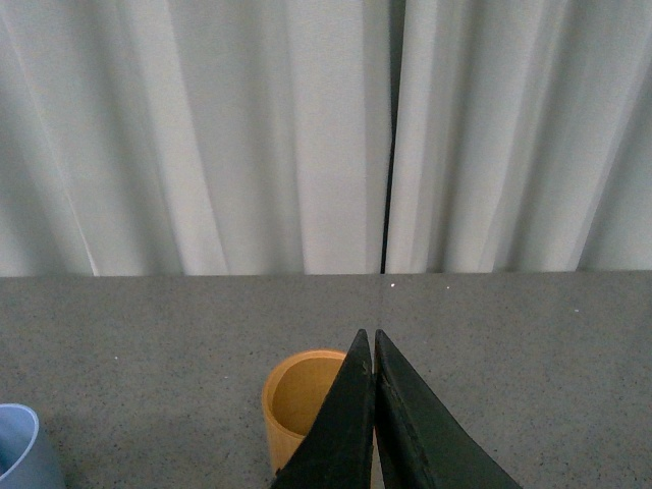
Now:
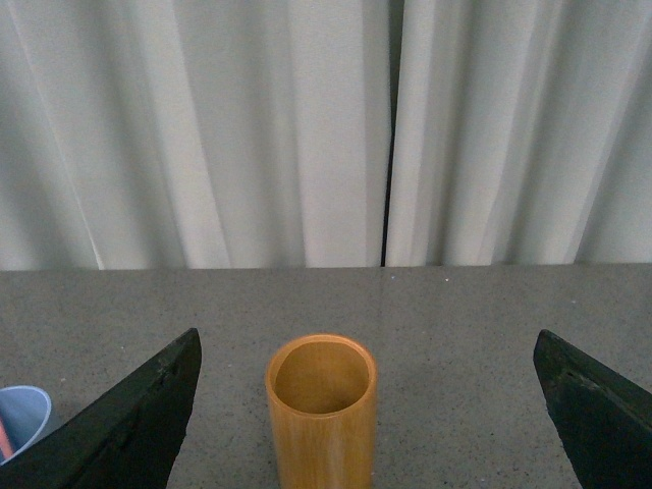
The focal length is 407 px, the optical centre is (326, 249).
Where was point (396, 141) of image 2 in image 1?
[397, 146]
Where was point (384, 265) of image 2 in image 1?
[384, 272]
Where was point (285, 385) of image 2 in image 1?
[283, 403]
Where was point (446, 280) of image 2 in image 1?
[447, 288]
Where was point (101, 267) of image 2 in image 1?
[96, 273]
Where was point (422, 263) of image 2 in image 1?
[422, 270]
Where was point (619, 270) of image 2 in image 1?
[623, 278]
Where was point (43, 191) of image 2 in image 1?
[36, 195]
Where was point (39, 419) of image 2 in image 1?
[26, 439]
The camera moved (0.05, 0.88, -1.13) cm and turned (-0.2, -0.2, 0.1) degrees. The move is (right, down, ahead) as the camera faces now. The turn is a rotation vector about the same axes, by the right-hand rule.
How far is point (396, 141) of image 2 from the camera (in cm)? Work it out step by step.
In image 1: (397, 146)
Lens distortion: small
With the camera's turn undone = (397, 146) rotated by (0.2, 0.2, -0.1) degrees = (398, 144)
Disparity in y = 144 - 141 = 3 px, too small to triangulate
Depth ≈ 57.0 cm
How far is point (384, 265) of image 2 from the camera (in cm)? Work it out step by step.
In image 1: (384, 272)
Lens distortion: small
With the camera's turn undone = (384, 272) rotated by (0.2, 0.2, -0.1) degrees = (385, 270)
Disparity in y = 270 - 265 = 5 px, too small to triangulate
Depth ≈ 68.5 cm
